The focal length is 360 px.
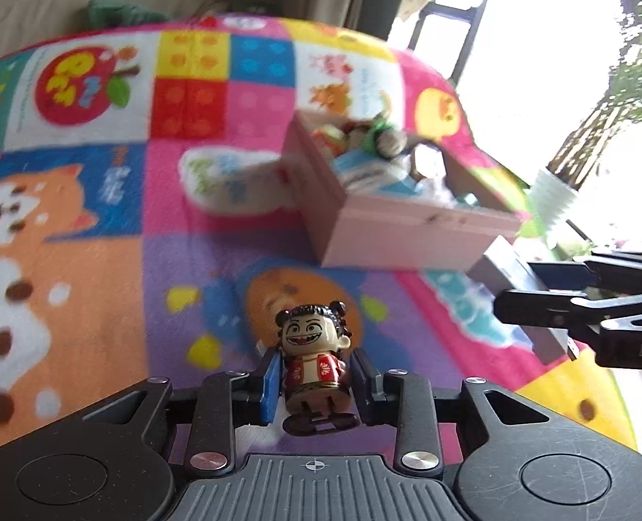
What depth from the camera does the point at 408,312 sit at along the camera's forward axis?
264mm

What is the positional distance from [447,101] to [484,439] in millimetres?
670

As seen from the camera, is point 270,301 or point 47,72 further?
point 47,72

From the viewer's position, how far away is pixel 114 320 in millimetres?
187

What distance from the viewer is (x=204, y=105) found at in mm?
411

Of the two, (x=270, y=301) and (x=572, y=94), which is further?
(x=572, y=94)

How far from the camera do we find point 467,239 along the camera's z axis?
30.4cm

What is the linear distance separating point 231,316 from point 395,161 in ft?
0.654

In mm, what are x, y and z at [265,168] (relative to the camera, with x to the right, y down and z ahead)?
(-61, -102, 385)

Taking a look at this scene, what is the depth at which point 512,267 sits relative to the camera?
0.599 feet

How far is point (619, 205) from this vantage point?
1.473m

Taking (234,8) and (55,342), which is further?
(234,8)

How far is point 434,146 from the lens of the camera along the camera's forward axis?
433 mm

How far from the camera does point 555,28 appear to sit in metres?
1.595

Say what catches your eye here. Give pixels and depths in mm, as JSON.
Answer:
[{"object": "bright patchwork play mat", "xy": [72, 251], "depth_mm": 216}, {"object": "small grinning figurine", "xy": [312, 365], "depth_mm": 131}]

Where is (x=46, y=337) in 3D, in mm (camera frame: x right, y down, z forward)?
(-160, 44, 160)

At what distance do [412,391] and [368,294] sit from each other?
0.181 meters
